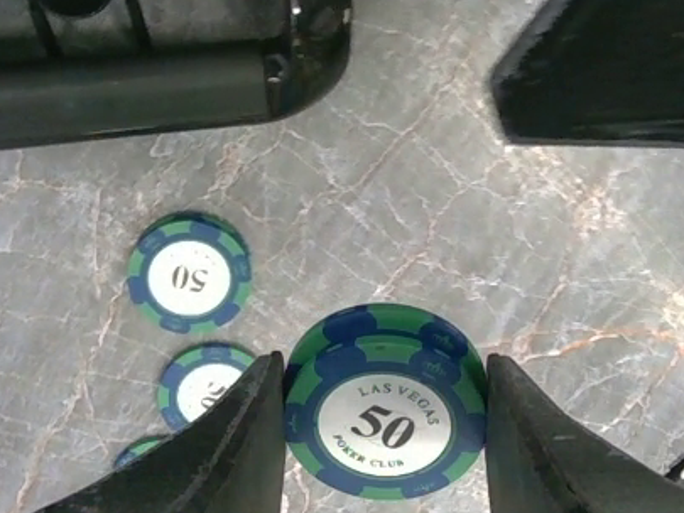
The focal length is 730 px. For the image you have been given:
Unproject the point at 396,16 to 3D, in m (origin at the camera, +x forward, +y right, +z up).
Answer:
(0.236, 0.018, 0.077)

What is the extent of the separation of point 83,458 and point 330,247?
0.118m

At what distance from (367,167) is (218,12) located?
68 millimetres

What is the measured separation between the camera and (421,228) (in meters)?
0.259

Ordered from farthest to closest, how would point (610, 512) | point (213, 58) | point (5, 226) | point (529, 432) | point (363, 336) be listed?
point (5, 226)
point (213, 58)
point (363, 336)
point (529, 432)
point (610, 512)

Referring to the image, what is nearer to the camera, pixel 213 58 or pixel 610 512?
pixel 610 512

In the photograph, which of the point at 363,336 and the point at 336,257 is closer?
the point at 363,336

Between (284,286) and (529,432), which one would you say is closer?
(529,432)

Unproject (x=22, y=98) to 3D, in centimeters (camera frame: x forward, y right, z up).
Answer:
(20.7, -8.6, 4.3)

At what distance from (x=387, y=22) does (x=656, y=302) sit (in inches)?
5.97

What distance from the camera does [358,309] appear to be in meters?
0.136

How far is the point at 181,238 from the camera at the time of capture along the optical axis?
243mm

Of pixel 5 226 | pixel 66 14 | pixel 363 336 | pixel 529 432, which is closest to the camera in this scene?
pixel 529 432

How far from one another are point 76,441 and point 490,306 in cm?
15.8

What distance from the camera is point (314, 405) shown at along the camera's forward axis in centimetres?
13.7

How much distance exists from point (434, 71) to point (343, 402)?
0.465 feet

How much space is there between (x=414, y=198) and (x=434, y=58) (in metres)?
0.048

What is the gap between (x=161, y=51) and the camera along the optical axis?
0.211 metres

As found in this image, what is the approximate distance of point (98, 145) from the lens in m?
0.237

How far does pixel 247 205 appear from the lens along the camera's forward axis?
0.249 metres

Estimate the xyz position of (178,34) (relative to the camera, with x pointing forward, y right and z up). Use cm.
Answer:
(22.9, -4.9, 6.8)

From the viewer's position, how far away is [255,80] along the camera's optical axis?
0.212 metres

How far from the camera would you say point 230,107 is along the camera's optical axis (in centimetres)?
21.7
